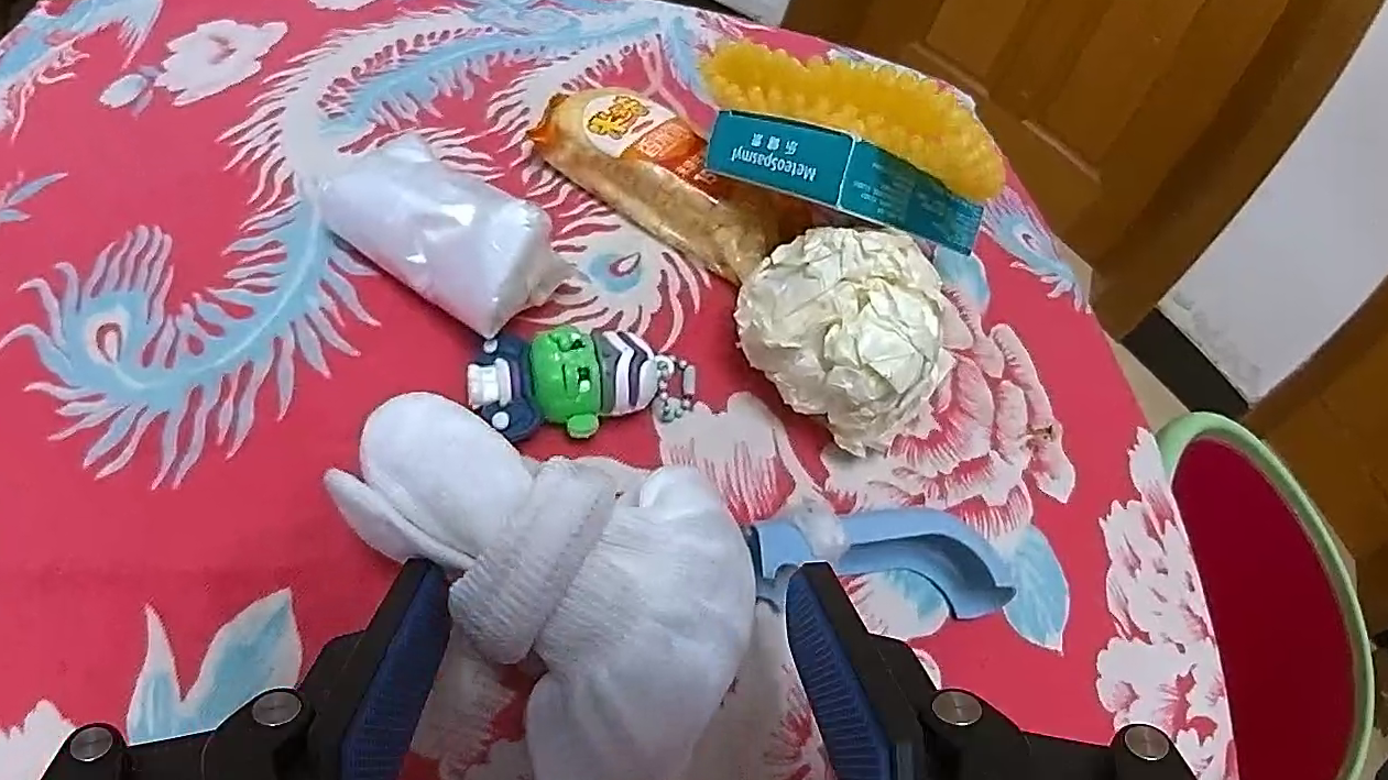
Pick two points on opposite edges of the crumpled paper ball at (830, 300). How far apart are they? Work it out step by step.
Real span ≈ 5.6 cm
Endpoints: (779, 245), (925, 404)
Apparent span = √((925 - 779)² + (404 - 245)²) = 216 px
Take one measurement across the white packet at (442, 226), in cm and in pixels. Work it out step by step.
Real span ≈ 3.3 cm
Endpoints: (405, 284), (476, 176)
Apparent span = √((476 - 405)² + (284 - 176)²) = 129 px
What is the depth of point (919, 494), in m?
0.18
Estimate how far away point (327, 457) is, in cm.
14.9
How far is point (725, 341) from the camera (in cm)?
19.4
